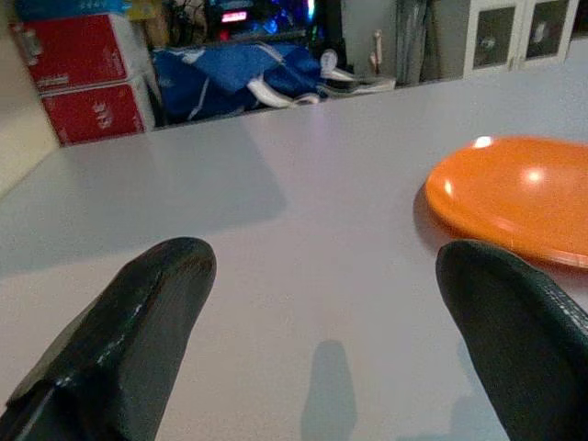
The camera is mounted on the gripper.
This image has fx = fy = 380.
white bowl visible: No
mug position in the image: No mug in view
